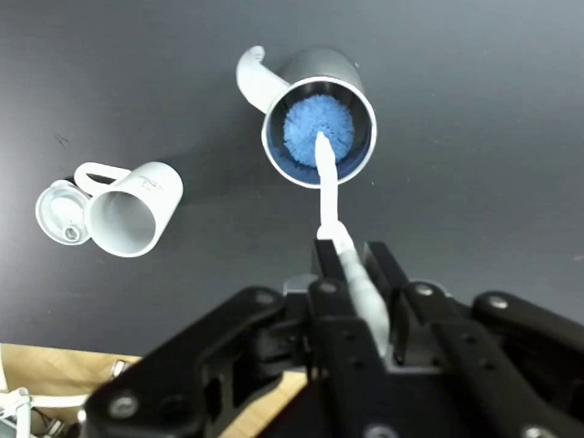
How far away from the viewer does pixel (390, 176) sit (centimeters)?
58.3 centimeters
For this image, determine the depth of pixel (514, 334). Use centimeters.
11.5 centimeters
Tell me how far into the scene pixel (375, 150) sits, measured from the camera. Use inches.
22.4 inches
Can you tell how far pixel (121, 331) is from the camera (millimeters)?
713 millimeters
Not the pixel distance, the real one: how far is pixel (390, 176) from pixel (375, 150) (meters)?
0.041 meters
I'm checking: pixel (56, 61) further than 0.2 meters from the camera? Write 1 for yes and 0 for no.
1
